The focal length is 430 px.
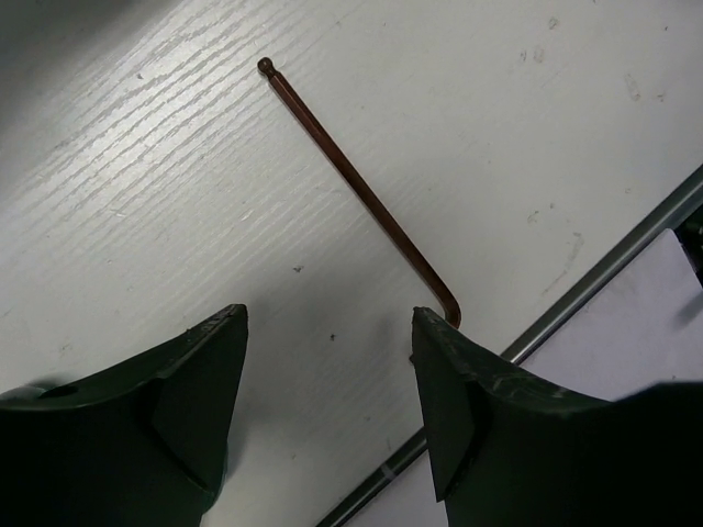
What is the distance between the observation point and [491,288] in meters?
0.206

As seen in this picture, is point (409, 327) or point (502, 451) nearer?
point (502, 451)

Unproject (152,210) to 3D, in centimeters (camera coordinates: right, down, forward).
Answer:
(-7.5, -2.3, 16.9)

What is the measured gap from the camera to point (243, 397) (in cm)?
18.9

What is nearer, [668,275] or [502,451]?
[502,451]

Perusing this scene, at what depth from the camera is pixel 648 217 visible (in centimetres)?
21.8

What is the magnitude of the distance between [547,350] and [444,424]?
0.461 ft

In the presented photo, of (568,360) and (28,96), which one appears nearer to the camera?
(28,96)

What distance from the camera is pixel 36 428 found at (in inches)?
1.98

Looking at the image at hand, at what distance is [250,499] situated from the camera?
198 millimetres

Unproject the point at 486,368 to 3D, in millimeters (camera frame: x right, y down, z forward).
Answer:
(30, 21, 90)

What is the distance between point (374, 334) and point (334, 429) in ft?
0.161

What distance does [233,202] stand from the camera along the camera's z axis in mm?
175

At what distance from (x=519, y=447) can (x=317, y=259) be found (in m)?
0.136

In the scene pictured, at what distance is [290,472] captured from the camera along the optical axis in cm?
20.0

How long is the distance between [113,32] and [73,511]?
159 millimetres

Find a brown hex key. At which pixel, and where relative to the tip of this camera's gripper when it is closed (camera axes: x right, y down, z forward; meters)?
(363, 192), offset (0.014, -0.049, 0.034)

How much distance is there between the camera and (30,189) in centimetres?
15.8
